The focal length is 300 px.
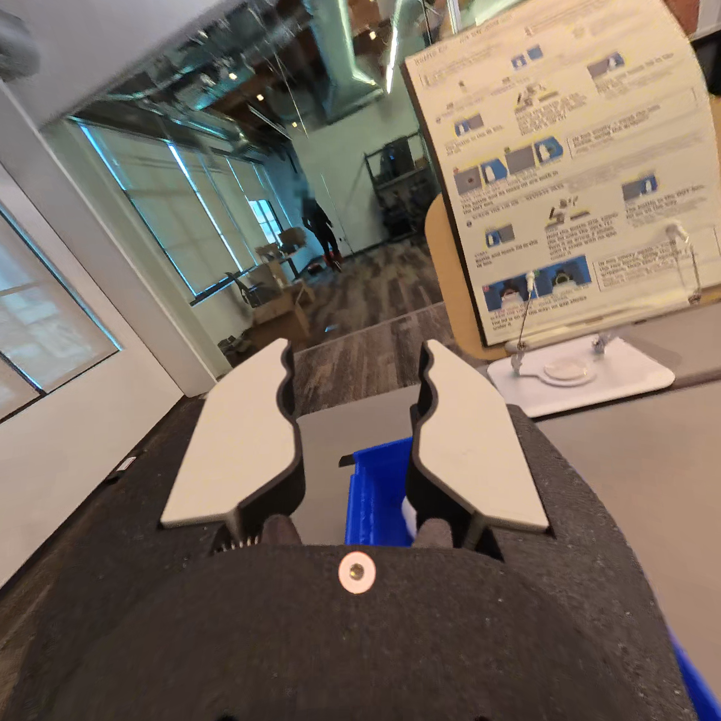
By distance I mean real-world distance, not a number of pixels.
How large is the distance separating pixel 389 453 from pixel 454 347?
1.83m

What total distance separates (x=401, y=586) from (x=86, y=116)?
4879 millimetres

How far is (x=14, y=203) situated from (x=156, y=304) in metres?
1.12

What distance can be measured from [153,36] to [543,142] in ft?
9.63

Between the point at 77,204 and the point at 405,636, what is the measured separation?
3.48 m

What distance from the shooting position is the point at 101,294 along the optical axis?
8.858 feet

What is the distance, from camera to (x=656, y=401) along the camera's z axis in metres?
0.42

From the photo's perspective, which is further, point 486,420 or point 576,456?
point 576,456

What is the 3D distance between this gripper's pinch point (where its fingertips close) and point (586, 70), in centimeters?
49.0

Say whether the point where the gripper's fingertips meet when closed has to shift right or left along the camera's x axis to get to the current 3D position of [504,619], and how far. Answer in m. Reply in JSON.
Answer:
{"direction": "right", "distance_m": 0.022}

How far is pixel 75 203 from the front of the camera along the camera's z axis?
2.39 meters

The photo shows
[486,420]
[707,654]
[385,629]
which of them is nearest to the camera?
[385,629]

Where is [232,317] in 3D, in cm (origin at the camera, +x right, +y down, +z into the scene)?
(-188.4, -63.4, 445.7)

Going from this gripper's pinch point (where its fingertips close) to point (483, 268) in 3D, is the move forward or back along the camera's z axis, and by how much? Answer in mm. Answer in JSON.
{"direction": "forward", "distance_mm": 262}

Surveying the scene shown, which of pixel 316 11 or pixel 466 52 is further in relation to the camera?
pixel 316 11

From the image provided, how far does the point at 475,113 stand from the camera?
0.39m

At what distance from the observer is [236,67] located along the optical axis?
324.2 cm

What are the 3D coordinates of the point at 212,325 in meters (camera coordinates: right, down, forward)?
(-1.950, -0.468, 3.993)

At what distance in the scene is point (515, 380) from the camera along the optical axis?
0.55 meters

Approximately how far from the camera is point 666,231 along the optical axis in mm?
361

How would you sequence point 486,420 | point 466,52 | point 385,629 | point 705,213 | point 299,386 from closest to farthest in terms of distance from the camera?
1. point 385,629
2. point 486,420
3. point 705,213
4. point 466,52
5. point 299,386

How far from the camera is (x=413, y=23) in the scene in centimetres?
322.7

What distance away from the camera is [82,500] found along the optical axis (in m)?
2.11

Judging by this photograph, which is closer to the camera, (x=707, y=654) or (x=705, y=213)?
(x=707, y=654)

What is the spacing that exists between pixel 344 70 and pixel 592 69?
590.8 centimetres

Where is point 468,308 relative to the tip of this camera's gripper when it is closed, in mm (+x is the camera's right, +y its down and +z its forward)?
(152, -64, 278)

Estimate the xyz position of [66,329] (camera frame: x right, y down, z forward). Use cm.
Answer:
(-235.8, -24.5, 242.4)
